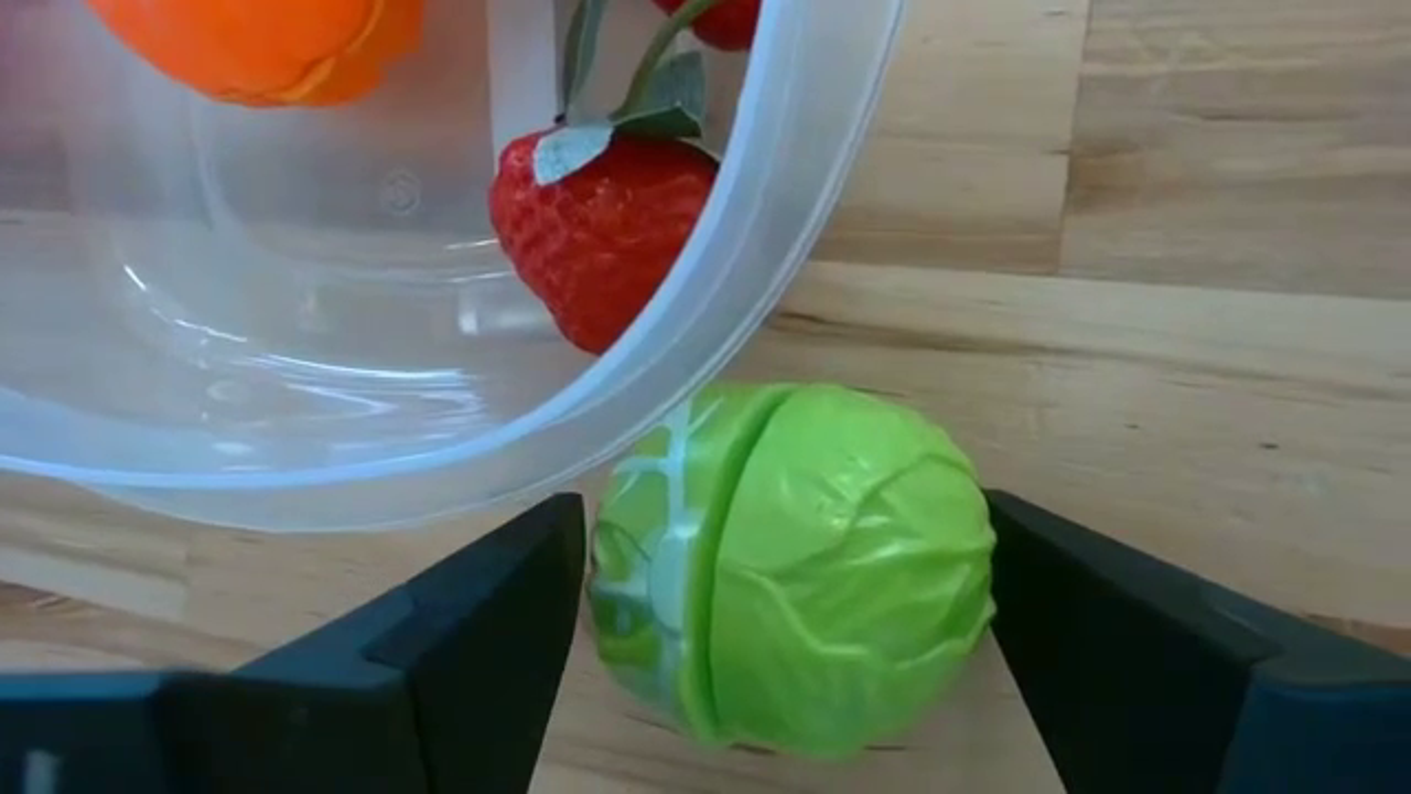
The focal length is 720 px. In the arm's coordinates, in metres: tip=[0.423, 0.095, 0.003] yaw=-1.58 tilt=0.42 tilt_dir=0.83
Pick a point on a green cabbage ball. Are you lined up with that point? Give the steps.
Green cabbage ball: pixel (796, 561)
Spot straight below the gripper: (789, 524)
Offset right in the picture: about 0.007 m
Offset up in the picture: about 0.003 m
Picture right, in the arm's axes = (cos(yaw), sin(yaw)) = (cos(-1.58), sin(-1.58)) = (-0.009, -1.000)
Picture up, in the arm's axes = (-sin(yaw), cos(yaw)) = (1.000, -0.009)
Move = offset right * picture right + offset up * picture up = 0.007 * (-0.009, -1.000) + 0.003 * (1.000, -0.009) = (0.003, -0.007) m
Goal = tip + move = (0.423, 0.095) + (0.003, -0.007) = (0.426, 0.088) m
Length of the move = sqrt(0.003^2 + (-0.007)^2) = 0.008 m
Lined up (within 0.02 m)? 0.008 < 0.02, so yes
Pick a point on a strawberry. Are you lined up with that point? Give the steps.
Strawberry: pixel (596, 232)
Spot straight below the gripper: (789, 524)
Offset right in the picture: about -0.026 m
Offset up in the picture: about 0.043 m
Picture right, in the arm's axes = (cos(yaw), sin(yaw)) = (cos(-1.58), sin(-1.58)) = (-0.009, -1.000)
Picture up, in the arm's axes = (-sin(yaw), cos(yaw)) = (1.000, -0.009)
Move = offset right * picture right + offset up * picture up = -0.026 * (-0.009, -1.000) + 0.043 * (1.000, -0.009) = (0.043, 0.026) m
Goal = tip + move = (0.423, 0.095) + (0.043, 0.026) = (0.466, 0.121) m
Length of the move = sqrt(0.043^2 + 0.026^2) = 0.050 m
Lined up (within 0.02 m)? 0.050 >= 0.02, so no
